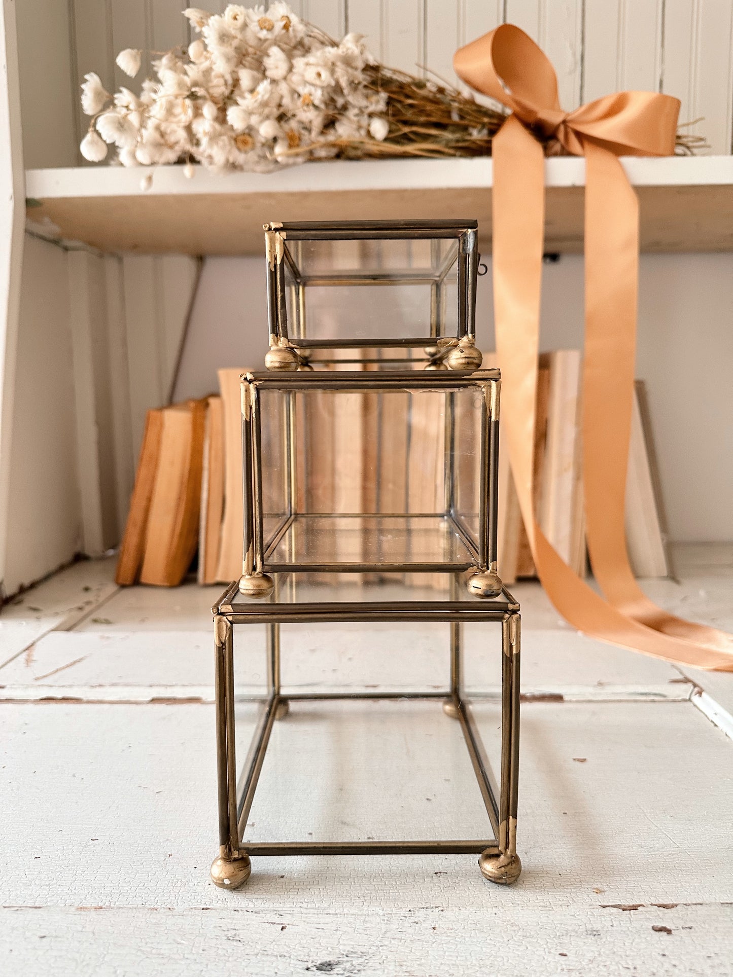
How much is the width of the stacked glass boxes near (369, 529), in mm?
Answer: 86 mm
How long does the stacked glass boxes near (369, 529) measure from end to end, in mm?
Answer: 215 mm
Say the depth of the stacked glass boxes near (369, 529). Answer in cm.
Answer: 34 cm
